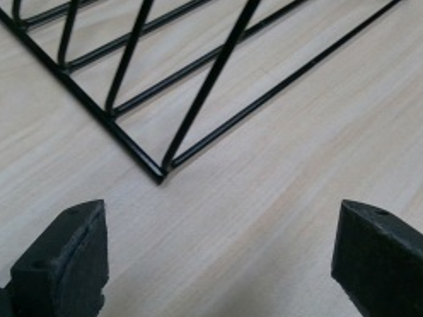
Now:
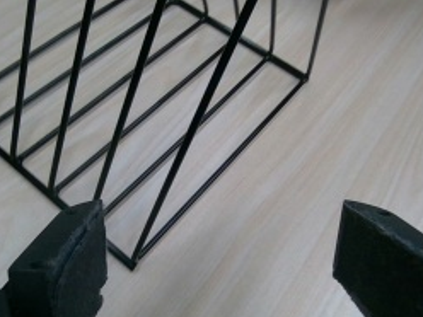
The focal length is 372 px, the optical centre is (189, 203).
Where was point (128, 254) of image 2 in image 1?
[157, 161]
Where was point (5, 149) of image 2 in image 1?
[7, 12]
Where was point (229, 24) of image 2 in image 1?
out of view
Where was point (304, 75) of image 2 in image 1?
out of view
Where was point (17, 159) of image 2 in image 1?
[22, 24]
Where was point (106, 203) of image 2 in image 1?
[133, 96]
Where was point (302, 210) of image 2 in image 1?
[401, 143]
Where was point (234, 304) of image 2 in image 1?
[302, 250]
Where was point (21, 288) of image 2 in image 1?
on the gripper
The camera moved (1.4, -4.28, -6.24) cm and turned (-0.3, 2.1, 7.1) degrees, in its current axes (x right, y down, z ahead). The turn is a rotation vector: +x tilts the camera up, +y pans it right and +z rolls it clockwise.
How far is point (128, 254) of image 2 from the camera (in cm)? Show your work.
In image 1: (157, 161)
Lens distortion: small
Without the rotation = (157, 161) rotated by (0.3, -2.1, -7.1) degrees = (138, 164)
Disparity in y = 164 - 254 = -90 px
Pixels from centre = 164 - 203 = -39 px
Depth = (focal length * move down - pixels from centre * move ahead) / disparity = (372 * (-4.28) - (-39) * (-6.24)) / (-90) = (-1592.16 - 243.36) / (-90) = -1835.52 / (-90) = 20.4 cm
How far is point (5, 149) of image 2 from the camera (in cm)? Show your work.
In image 1: (7, 12)
Lens distortion: small
Without the rotation = (7, 12) rotated by (0.3, -2.1, -7.1) degrees = (-34, 31)
Disparity in y = 31 - 149 = -118 px
Pixels from centre = 31 - 203 = -172 px
Depth = (focal length * move down - pixels from centre * move ahead) / disparity = (372 * (-4.28) - (-172) * (-6.24)) / (-118) = (-1592.16 - 1073.28) / (-118) = -2665.44 / (-118) = 22.6 cm
